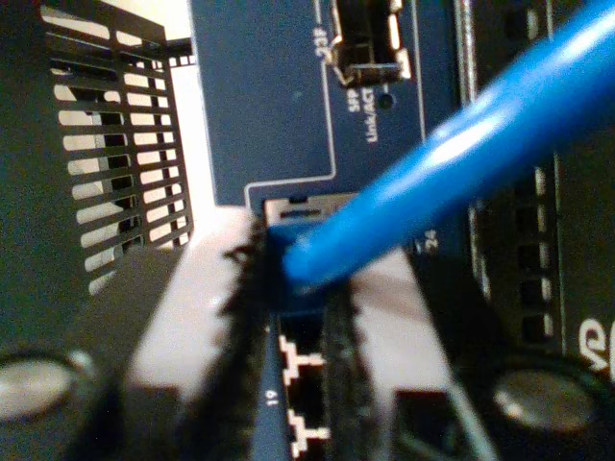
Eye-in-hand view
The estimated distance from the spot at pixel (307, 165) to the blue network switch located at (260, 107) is 0.013 m.
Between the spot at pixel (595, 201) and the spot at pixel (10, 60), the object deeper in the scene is the spot at pixel (10, 60).
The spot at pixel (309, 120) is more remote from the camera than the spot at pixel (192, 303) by 0.029 m.
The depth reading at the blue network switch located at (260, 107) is 0.103 m.
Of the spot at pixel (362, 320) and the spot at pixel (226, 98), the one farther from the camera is the spot at pixel (226, 98).
